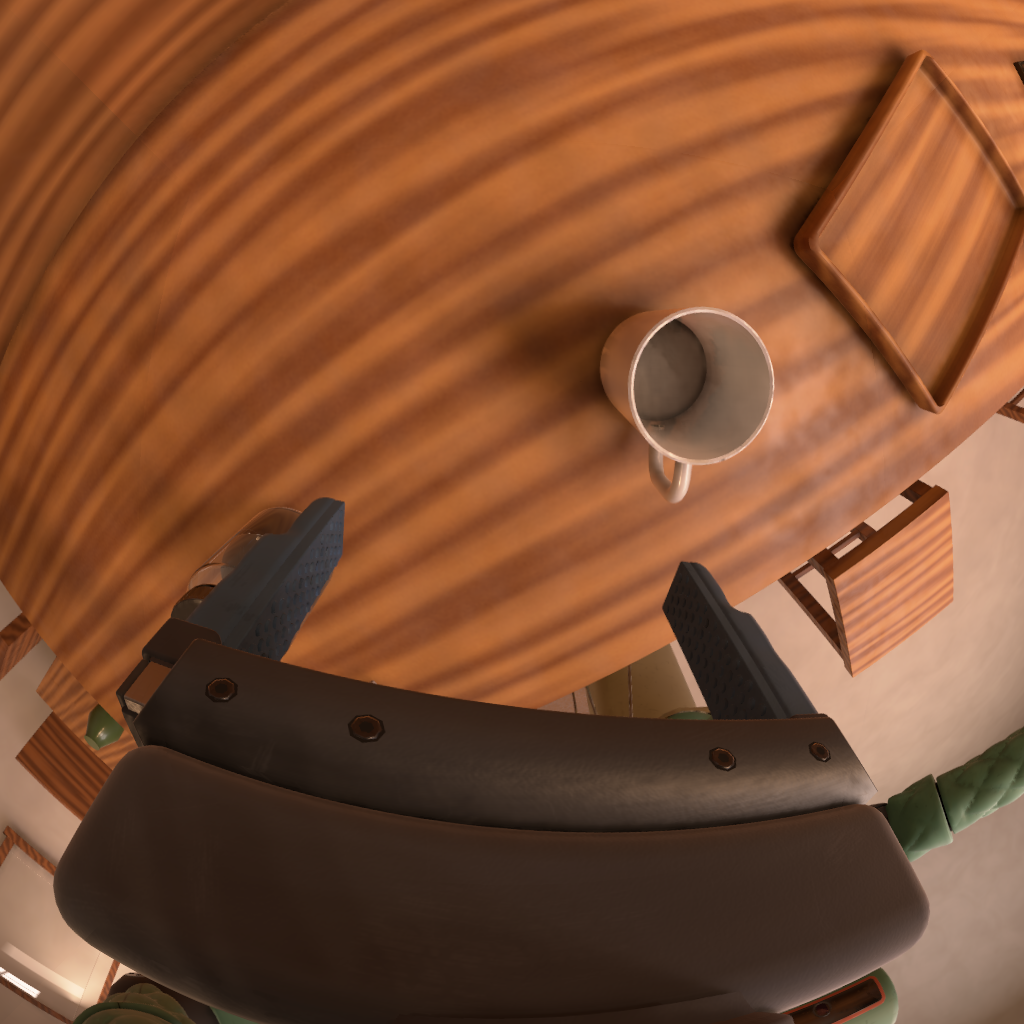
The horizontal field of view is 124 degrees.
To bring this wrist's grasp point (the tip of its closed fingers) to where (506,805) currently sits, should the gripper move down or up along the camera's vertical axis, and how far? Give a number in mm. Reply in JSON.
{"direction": "down", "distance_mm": 19}

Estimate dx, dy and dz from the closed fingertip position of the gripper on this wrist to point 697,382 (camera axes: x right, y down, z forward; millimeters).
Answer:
(140, -113, 179)

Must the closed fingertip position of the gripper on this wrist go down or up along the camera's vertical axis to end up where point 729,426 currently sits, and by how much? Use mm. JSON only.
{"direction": "up", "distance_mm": 69}

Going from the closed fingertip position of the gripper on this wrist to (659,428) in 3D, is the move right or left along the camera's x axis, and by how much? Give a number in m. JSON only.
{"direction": "right", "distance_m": 0.104}

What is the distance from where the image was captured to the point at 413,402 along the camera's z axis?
0.34 metres

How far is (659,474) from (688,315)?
0.11 meters

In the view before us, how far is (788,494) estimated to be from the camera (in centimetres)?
37.2

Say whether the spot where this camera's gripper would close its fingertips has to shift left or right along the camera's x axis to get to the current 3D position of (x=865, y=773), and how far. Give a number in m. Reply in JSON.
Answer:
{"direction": "right", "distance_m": 0.059}

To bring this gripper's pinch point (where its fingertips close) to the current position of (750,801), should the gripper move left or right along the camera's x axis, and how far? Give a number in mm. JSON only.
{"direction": "right", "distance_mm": 33}

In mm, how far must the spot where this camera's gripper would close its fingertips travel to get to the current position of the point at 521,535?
235

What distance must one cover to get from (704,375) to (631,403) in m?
0.12

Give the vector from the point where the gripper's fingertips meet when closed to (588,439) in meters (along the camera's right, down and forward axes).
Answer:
(0.058, -0.070, 0.203)

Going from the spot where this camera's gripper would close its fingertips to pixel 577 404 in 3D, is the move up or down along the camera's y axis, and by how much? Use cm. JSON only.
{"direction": "up", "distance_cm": 9.5}

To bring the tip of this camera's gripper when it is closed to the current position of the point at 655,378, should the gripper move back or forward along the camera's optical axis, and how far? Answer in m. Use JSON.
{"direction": "forward", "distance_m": 0.178}

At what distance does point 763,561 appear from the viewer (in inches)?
15.69

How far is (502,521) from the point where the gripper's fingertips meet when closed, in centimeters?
23.1

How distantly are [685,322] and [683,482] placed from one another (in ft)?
0.40

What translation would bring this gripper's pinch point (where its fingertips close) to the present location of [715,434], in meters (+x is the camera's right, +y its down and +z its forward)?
(0.130, -0.065, 0.131)

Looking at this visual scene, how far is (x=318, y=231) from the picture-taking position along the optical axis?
0.29 m

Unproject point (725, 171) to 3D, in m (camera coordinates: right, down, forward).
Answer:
(0.161, -0.257, 0.269)
